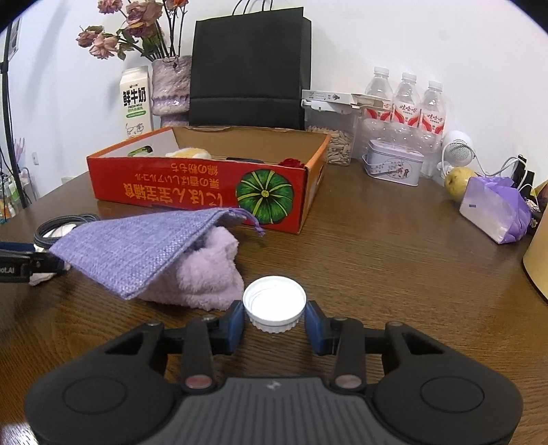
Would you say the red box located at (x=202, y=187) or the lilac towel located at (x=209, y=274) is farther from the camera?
red box
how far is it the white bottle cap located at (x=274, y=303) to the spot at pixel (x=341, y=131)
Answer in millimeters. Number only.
432
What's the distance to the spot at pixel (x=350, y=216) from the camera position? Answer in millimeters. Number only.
307
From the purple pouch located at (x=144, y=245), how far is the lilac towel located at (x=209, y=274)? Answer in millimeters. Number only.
43
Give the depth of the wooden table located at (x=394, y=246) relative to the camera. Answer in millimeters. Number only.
256
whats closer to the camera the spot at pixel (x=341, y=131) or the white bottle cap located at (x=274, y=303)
white bottle cap located at (x=274, y=303)
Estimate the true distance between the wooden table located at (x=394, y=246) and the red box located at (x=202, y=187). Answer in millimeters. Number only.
218
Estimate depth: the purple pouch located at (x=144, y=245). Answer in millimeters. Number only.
134
